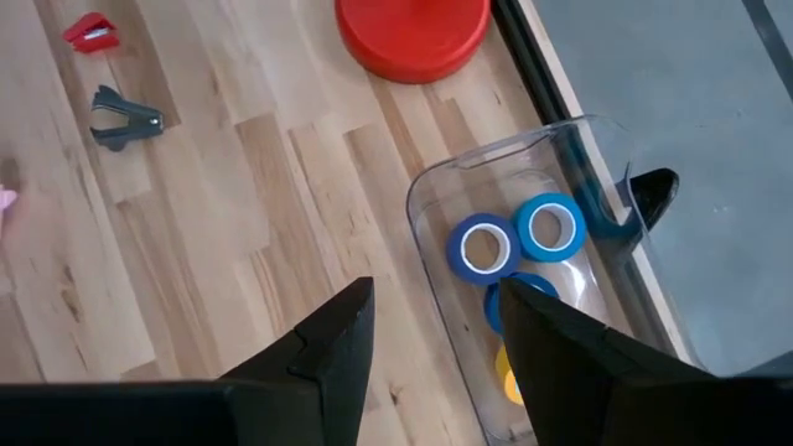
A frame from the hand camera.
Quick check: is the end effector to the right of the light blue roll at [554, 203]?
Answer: Nope
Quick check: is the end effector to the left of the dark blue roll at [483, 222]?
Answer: Yep
